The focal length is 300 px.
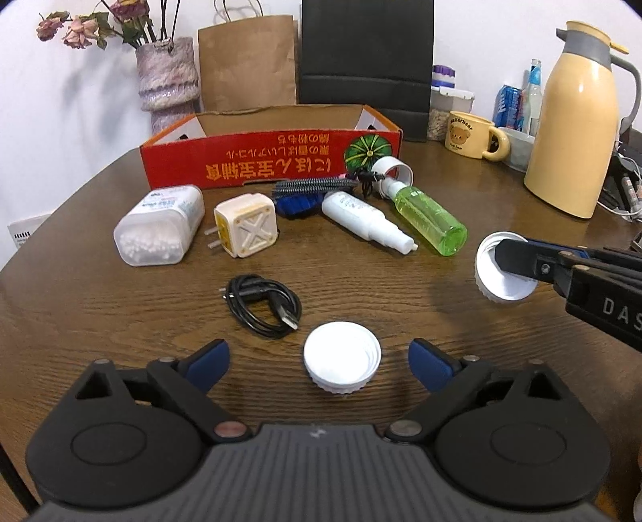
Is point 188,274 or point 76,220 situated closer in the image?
point 188,274

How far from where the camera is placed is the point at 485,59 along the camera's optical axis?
1.714ft

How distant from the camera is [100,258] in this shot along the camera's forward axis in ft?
0.80

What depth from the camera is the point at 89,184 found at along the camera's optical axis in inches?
16.80

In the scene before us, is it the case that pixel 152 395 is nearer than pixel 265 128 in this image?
Yes

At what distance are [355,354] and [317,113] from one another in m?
0.48

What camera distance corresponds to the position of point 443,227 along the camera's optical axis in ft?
0.77

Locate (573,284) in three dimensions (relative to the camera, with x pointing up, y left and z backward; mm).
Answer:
(-7, -104, -90)

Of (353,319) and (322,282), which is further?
(322,282)

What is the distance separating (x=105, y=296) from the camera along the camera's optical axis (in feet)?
0.67

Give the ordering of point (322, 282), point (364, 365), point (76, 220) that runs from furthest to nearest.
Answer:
point (76, 220) > point (322, 282) > point (364, 365)

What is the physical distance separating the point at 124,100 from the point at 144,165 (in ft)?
1.46

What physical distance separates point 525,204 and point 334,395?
15.06 inches

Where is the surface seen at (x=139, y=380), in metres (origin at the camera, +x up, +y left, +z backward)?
(-0.036, 0.058, -0.080)

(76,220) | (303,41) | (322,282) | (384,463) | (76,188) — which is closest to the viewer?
(384,463)

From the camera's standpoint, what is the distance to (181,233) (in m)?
0.23

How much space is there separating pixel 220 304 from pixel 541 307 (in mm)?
251

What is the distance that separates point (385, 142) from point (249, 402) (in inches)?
12.17

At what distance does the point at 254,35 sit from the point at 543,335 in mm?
653

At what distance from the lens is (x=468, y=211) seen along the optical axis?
0.32 metres

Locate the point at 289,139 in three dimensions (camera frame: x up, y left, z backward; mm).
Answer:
(147, 35, -319)

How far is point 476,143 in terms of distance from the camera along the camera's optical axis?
477mm

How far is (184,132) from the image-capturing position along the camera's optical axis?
429 millimetres
